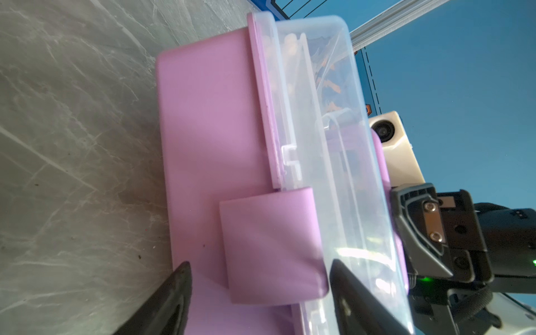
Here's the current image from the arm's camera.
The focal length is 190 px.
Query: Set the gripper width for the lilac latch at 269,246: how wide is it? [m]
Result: 0.047 m
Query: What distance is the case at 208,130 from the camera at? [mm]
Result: 108 mm
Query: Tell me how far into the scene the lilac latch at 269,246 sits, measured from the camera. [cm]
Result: 9.0 cm
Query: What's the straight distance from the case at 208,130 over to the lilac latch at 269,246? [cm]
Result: 6.7 cm
